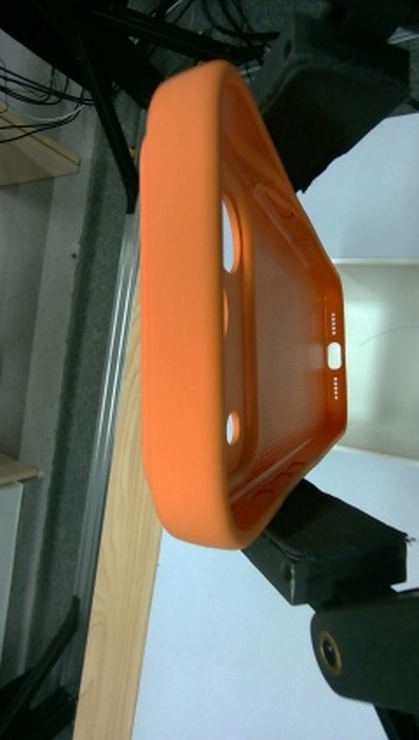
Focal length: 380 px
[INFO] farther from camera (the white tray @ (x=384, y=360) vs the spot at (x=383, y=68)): the white tray @ (x=384, y=360)
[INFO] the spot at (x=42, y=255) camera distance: 56 inches
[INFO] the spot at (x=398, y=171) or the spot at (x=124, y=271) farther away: the spot at (x=124, y=271)
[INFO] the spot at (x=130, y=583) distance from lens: 16 inches
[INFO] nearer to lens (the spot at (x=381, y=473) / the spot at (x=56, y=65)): the spot at (x=381, y=473)
